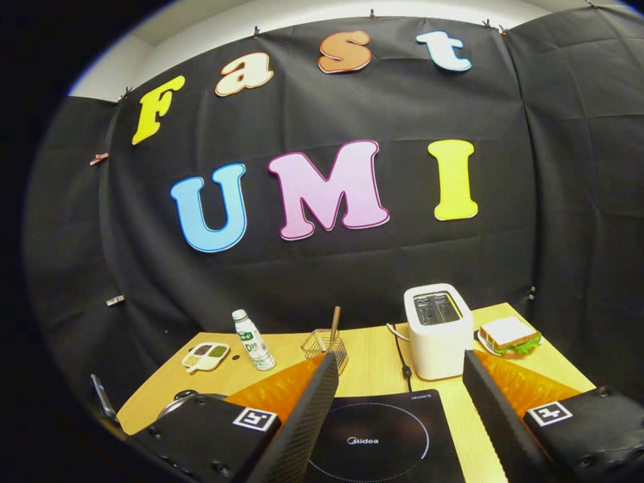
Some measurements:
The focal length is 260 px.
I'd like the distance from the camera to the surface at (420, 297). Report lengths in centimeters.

About 55.6 cm.

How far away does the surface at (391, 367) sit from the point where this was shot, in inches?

About 20.6 in.

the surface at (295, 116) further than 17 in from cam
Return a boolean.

True

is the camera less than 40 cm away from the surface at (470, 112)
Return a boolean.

False

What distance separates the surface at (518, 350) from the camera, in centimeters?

About 36.6 cm.

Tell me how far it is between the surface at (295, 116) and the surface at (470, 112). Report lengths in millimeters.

About 629 mm.

